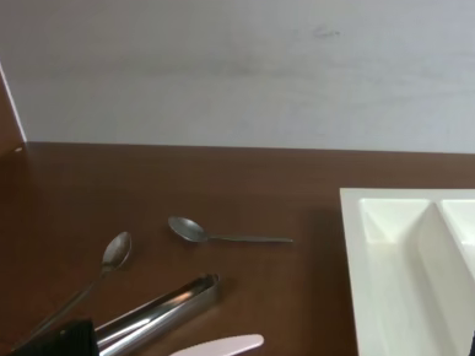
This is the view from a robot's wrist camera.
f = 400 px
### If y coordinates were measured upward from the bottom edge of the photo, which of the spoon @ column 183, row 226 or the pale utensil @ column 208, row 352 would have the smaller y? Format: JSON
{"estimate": "the pale utensil"}

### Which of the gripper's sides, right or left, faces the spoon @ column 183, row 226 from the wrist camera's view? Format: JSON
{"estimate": "left"}

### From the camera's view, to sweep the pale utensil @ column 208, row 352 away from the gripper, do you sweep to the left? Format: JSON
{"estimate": "yes"}

